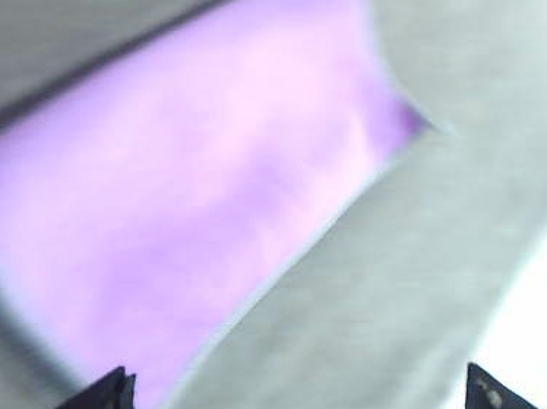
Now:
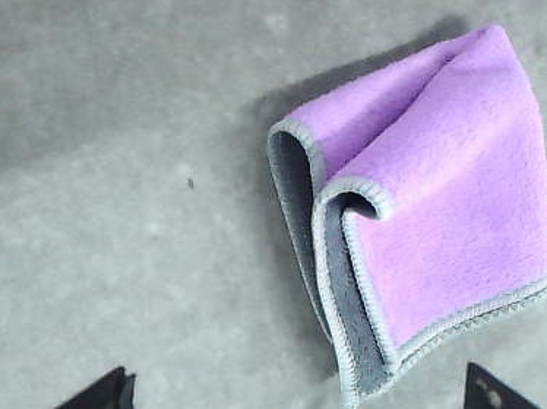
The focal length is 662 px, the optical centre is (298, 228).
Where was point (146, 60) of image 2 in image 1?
out of view
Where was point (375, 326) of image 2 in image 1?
hidden
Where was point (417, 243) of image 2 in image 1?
[134, 284]
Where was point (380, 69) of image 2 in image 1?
[31, 112]
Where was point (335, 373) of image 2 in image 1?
out of view
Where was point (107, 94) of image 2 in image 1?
out of view
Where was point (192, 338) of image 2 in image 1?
out of view
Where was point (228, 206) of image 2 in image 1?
out of view
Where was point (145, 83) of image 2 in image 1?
out of view
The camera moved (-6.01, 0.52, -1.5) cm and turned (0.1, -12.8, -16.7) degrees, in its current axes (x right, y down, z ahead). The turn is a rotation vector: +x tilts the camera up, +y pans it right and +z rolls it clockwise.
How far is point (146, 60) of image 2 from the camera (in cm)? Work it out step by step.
In image 1: out of view, so can't triangulate
Depth by eye ≈ 23.2 cm
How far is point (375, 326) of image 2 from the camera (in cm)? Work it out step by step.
In image 1: hidden, so can't triangulate
Depth by eye ≈ 25.8 cm
